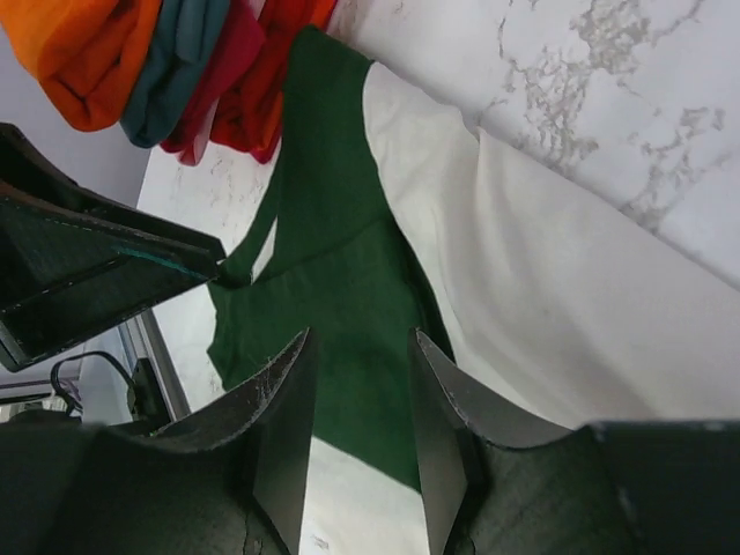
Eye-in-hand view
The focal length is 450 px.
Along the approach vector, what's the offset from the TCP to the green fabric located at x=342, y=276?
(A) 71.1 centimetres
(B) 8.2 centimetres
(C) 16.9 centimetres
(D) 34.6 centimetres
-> B
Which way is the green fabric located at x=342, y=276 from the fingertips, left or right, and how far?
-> left 1.1 centimetres
